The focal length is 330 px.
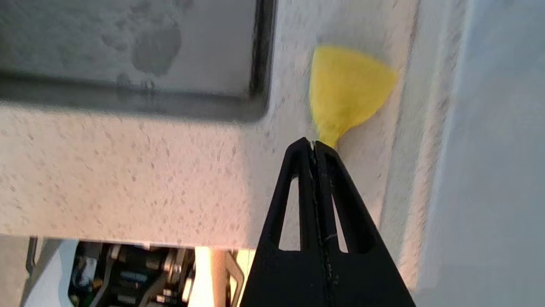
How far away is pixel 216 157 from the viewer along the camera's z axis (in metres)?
0.263

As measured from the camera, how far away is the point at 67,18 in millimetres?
439

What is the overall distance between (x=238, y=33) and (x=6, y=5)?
293mm

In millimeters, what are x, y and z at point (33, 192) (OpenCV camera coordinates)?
(-186, 30, 259)

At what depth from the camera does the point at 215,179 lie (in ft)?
0.874

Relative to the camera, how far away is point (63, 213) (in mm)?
263

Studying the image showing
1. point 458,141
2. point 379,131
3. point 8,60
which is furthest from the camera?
point 8,60

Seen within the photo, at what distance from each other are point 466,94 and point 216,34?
0.334 metres

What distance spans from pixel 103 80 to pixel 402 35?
0.380m

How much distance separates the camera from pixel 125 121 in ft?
0.835

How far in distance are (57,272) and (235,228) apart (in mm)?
924

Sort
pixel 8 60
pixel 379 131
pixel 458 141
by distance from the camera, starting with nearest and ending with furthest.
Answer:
1. pixel 458 141
2. pixel 379 131
3. pixel 8 60

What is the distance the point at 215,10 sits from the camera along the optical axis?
0.444 m

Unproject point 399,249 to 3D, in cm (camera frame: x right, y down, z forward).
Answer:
(9.7, 7.4, 24.9)

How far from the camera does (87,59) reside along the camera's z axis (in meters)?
0.448

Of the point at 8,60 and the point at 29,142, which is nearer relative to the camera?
the point at 29,142

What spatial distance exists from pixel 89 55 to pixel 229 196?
0.319m

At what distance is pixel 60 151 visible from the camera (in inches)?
10.05

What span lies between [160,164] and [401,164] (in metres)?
0.185

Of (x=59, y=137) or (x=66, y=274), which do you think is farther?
(x=66, y=274)

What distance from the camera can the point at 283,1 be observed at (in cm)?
24.7

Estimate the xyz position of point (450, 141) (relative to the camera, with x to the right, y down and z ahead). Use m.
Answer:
(0.120, -0.008, 0.222)
